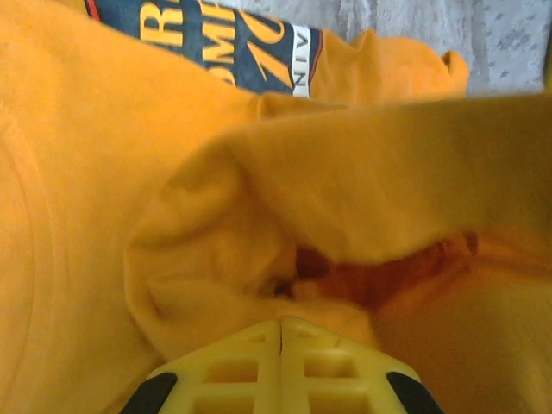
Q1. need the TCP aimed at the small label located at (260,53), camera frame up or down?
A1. Move the hand up.

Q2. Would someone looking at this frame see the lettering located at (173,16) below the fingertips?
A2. No.

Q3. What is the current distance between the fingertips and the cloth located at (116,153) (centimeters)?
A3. It's 10.0cm.

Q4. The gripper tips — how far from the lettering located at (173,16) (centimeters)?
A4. My estimate: 15.7cm.

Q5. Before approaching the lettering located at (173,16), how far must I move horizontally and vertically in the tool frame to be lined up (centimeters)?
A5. Go 5.2cm left and 8.7cm up.

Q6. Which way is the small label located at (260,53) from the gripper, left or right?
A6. Confirmed: left.

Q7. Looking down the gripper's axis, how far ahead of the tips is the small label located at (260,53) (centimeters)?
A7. Around 15.8cm forward.

